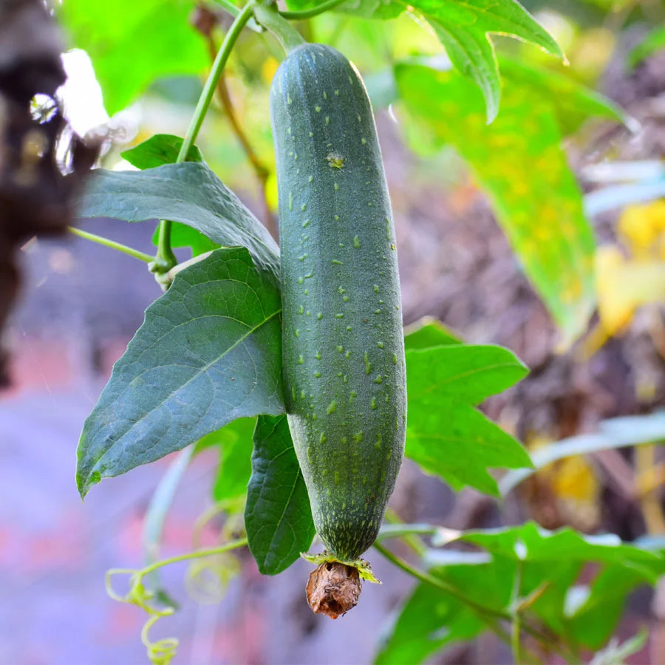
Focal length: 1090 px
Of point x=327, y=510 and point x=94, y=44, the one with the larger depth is point x=94, y=44.
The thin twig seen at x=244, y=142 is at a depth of 51.5 centimetres.
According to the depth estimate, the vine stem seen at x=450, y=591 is 47.3 centimetres from the camera.
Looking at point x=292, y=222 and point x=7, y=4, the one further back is point x=292, y=222.
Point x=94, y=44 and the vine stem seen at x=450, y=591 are 31.3 centimetres apart.
